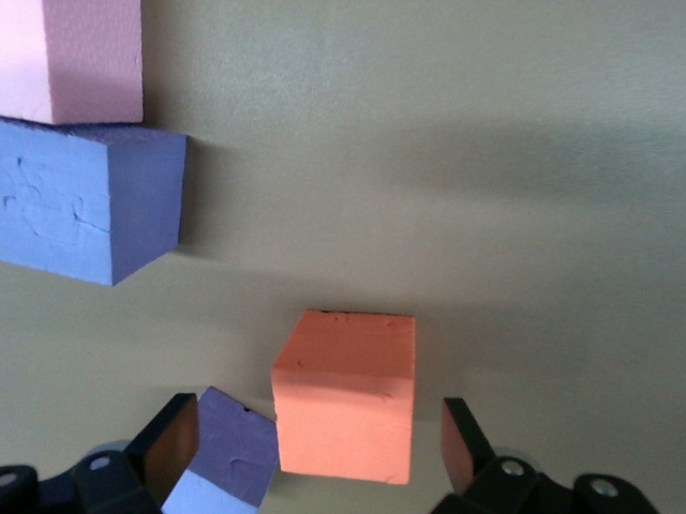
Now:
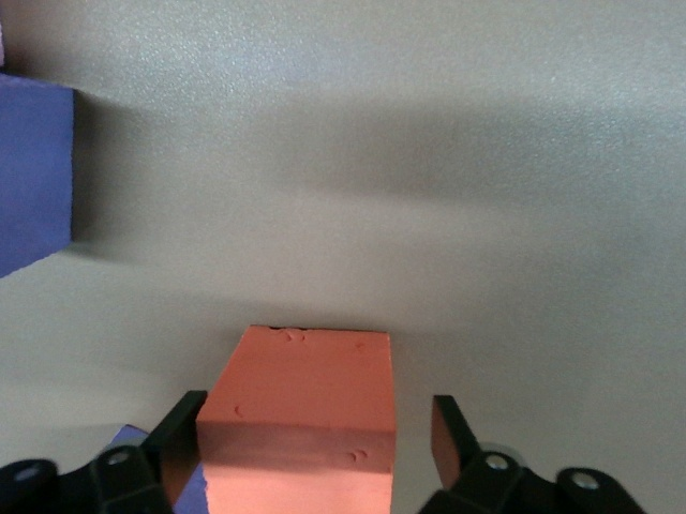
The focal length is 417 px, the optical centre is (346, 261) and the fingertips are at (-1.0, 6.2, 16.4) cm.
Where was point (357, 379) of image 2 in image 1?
[387, 347]
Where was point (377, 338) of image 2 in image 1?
[405, 320]
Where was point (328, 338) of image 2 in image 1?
[366, 319]
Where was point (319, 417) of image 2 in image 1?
[358, 369]
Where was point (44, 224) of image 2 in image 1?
[163, 232]
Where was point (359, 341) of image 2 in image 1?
[390, 321]
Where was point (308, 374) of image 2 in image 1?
[350, 342]
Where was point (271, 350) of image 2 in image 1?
[323, 327]
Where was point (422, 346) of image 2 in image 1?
[441, 327]
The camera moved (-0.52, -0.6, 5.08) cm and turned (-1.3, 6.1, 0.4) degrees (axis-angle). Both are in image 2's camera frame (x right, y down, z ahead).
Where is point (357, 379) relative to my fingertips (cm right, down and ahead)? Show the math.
Match in image 1: (387, 347)
Lens distortion: small
Corrected for the turn = (387, 347) rotated by (1.3, -6.1, -0.4) degrees = (343, 337)
Shift in y = 337 - 379 = -42 px
Pixels from centre = 337 - 261 = 76 px
Depth = (focal length * move down - pixels from centre * move ahead) / shift = (417 * (-0.6) - 76 * 5.08) / (-42) = (-250.2 - 386.08) / (-42) = -636.28 / (-42) = 15.1 cm
Right of the camera = (x - centre x) * depth / focal length = (357 - 346) * 15.1 / 417 = 0.4 cm
Down from the camera = (y - centre y) * depth / focal length = (379 - 261) * 15.1 / 417 = 4.3 cm
From the fingertips = (right, down, depth) - fingertips = (0.4, 4.3, 15.1) - (-1.0, 6.2, 16.4) = (1.4, -1.9, -1.3) cm
Between the fingers? no
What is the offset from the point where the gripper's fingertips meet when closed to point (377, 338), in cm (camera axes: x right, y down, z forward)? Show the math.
Match in image 1: (405, 320)
Lens distortion: small
Corrected for the turn = (405, 320) rotated by (1.3, -6.1, -0.4) degrees = (360, 310)
Shift in y = 310 - 338 = -28 px
Pixels from centre = 310 - 261 = 49 px
Depth = (focal length * move down - pixels from centre * move ahead) / shift = (417 * (-0.6) - 49 * 5.08) / (-28) = (-250.2 - 248.92) / (-28) = -499.12 / (-28) = 17.8 cm
Right of the camera = (x - centre x) * depth / focal length = (377 - 346) * 17.8 / 417 = 1.3 cm
Down from the camera = (y - centre y) * depth / focal length = (338 - 261) * 17.8 / 417 = 3.3 cm
From the fingertips = (right, down, depth) - fingertips = (1.3, 3.3, 17.8) - (-1.0, 6.2, 16.4) = (2.3, -2.9, 1.4) cm
Between the fingers? no
